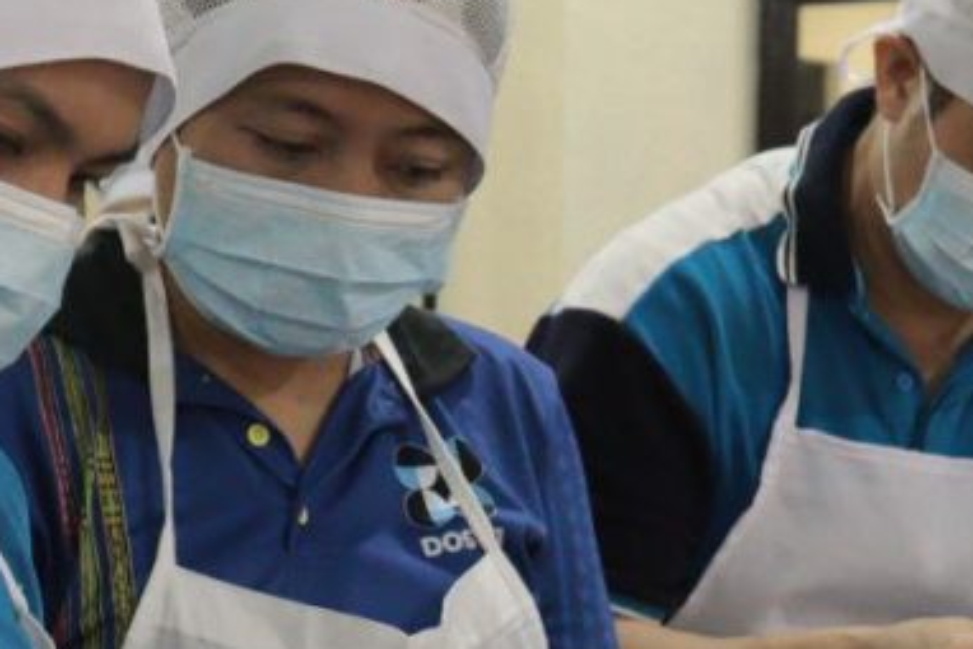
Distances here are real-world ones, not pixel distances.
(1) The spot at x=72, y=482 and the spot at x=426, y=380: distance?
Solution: 0.23 m
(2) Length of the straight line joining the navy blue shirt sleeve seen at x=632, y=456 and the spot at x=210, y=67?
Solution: 0.43 m
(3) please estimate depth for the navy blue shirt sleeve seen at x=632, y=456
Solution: 2.44 m
